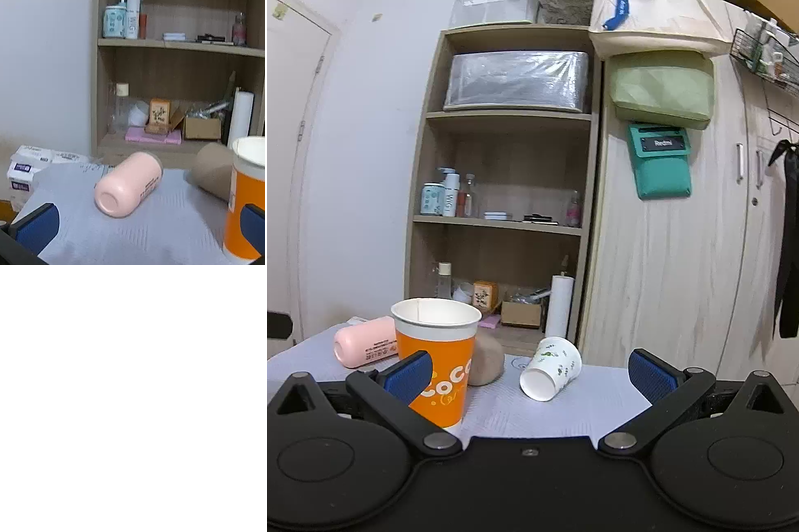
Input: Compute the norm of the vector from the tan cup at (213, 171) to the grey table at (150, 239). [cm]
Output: 14.4 centimetres
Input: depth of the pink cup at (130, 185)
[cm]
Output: 36.1 centimetres
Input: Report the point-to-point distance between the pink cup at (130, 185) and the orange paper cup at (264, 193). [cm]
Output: 17.4 centimetres
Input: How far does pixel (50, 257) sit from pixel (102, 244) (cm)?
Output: 6.4 centimetres
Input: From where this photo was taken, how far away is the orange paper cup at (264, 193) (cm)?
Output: 24.2 centimetres
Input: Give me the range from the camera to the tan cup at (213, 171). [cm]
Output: 40.5 centimetres
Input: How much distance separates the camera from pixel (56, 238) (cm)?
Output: 32.0 centimetres
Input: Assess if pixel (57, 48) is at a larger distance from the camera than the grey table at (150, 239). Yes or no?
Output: Yes
